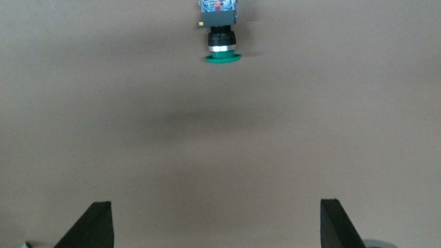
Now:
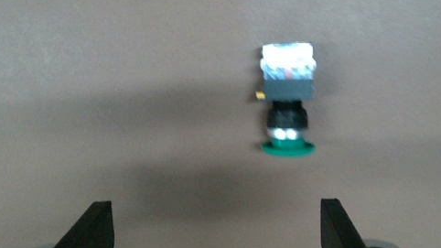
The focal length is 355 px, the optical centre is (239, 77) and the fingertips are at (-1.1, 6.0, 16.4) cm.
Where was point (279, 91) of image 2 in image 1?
[213, 19]
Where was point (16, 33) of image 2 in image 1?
out of view
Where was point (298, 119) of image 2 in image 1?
[228, 38]
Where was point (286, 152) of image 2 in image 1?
[221, 60]
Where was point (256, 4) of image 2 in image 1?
out of view
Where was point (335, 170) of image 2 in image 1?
[258, 71]
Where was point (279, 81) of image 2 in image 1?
[212, 13]
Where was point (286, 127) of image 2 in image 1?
[220, 44]
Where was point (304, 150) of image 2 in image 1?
[233, 58]
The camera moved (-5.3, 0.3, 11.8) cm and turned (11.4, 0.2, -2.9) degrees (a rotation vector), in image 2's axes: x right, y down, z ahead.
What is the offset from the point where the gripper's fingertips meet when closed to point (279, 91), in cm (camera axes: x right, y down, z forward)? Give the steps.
Match in image 1: (213, 19)
Lens distortion: small
Without the rotation = (213, 19) rotated by (-11.4, -0.2, 2.9) degrees = (213, 89)
Parallax in x = 213 - 279 = -66 px
Pixels from centre = 213 - 239 = -26 px
Depth = (focal length * move right - pixels from centre * move ahead) / parallax = (355 * (-5.3) - (-26) * 11.8) / (-66) = (-1881.5 - (-306.8)) / (-66) = -1574.7 / (-66) = 23.9 cm
Right of the camera = (x - centre x) * depth / focal length = (279 - 239) * 23.9 / 355 = 2.7 cm
Down from the camera = (y - centre y) * depth / focal length = (91 - 77) * 23.9 / 355 = 0.9 cm
From the fingertips = (right, down, depth) - fingertips = (2.7, 0.9, 23.9) - (-1.1, 6.0, 16.4) = (3.8, -5.1, 7.5) cm
Between the fingers? no
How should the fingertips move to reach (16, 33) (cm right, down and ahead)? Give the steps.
Match in image 1: out of view, so can't triangulate
Estimated depth ~ 28.4 cm
Right of the camera ~ -18.1 cm
Down from the camera ~ -3.6 cm
From the fingertips = (right, down, depth) - fingertips = (-18.1, -3.6, 28.4) - (-1.1, 6.0, 16.4) = (-17.0, -9.6, 12.0) cm
Between the fingers? no
